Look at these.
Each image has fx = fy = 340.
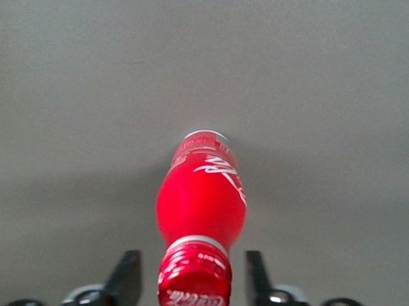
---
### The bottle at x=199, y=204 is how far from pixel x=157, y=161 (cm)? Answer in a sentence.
It comes to 14.9 centimeters.

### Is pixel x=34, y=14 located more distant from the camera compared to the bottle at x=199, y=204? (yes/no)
Yes.

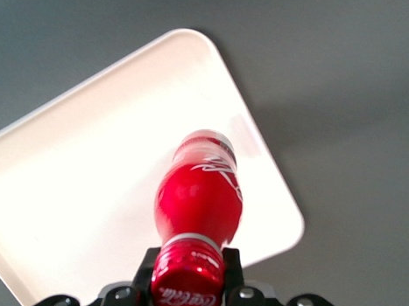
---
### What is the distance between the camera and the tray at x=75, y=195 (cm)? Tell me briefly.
Somewhere near 39.4 centimeters.

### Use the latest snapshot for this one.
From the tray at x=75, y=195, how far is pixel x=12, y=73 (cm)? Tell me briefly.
Somewhere around 14.9 centimeters.

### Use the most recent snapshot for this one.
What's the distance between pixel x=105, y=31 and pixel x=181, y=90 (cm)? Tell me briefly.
Around 9.5 centimeters.

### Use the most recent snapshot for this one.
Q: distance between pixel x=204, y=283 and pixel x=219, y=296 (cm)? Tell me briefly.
About 0.8 centimeters, straight-line.

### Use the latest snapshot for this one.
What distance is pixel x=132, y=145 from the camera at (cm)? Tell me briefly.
Depth: 37.0 centimeters.

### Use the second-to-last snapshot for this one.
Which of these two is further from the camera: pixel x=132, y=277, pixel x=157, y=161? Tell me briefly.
Farther: pixel x=157, y=161

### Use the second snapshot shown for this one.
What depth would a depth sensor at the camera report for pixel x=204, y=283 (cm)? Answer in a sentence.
The depth is 11.3 centimeters.

